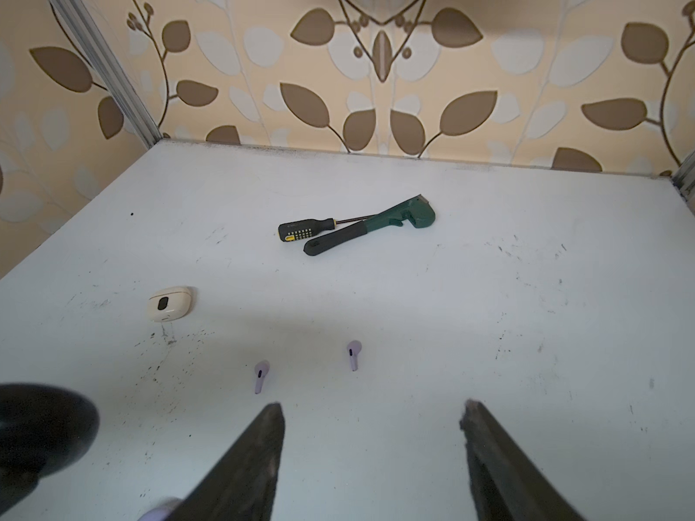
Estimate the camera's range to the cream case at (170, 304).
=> 42 cm
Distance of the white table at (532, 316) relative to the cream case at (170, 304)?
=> 49 cm
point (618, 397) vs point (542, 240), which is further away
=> Point (542, 240)
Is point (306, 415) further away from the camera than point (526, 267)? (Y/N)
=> N
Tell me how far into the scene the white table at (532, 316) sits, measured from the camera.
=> 37 cm
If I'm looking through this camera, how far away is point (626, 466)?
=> 27 cm
